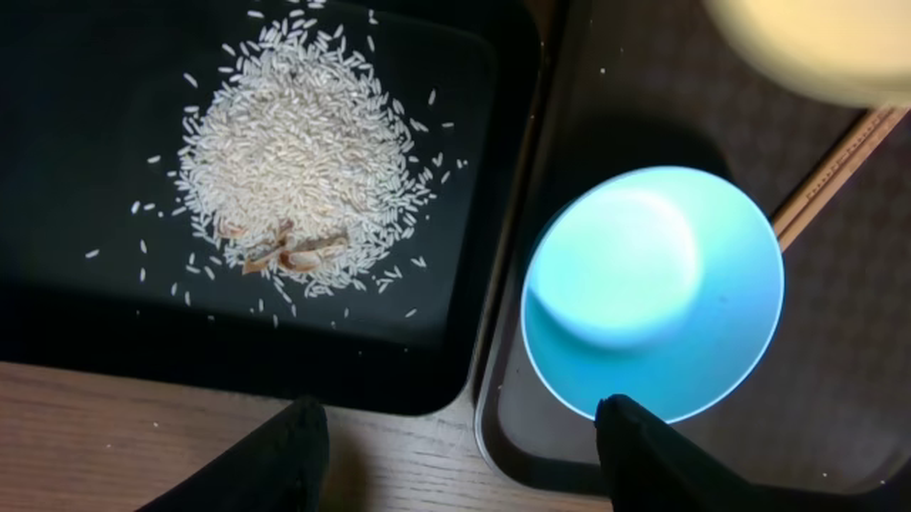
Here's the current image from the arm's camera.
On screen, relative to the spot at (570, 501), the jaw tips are higher.
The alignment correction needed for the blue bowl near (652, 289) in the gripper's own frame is 11 centimeters to the right and 5 centimeters down.
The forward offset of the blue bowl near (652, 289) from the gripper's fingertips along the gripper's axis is 15 centimeters.
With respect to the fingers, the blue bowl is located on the right.
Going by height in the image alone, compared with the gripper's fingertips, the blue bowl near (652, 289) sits higher.
